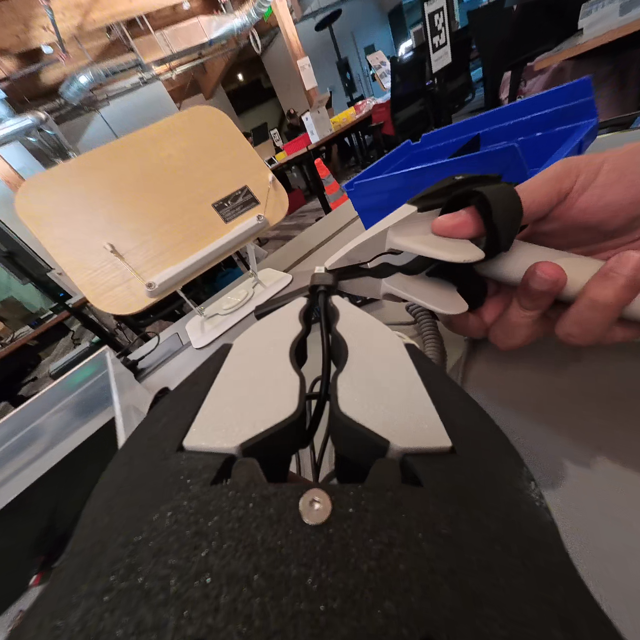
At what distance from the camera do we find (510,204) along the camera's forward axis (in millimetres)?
132

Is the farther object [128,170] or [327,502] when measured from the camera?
[128,170]

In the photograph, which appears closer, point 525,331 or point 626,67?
point 525,331

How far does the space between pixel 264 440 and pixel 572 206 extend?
183 mm

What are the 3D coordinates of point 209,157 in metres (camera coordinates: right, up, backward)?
(-0.182, 0.267, -0.442)

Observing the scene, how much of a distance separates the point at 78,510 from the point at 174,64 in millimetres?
7060

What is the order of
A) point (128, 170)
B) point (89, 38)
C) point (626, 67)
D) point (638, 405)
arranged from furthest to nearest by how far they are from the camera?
point (89, 38), point (626, 67), point (128, 170), point (638, 405)

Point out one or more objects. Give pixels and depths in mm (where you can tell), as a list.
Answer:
- white stand (149,207): 408 mm
- black cable (323,332)
- blue bin (485,166): 307 mm

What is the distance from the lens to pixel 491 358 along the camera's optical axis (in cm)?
21.9

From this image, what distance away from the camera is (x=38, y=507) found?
0.761 feet

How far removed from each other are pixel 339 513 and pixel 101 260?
47.4 cm

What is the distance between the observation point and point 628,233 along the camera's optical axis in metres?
0.133

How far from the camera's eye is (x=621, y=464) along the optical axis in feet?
0.463

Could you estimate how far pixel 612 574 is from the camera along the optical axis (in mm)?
117

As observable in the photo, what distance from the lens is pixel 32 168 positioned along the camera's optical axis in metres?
4.273

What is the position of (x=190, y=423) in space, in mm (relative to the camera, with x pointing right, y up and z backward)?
(-33, -26, -68)

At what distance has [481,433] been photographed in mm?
66

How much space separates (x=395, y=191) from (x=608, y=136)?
13.44 inches
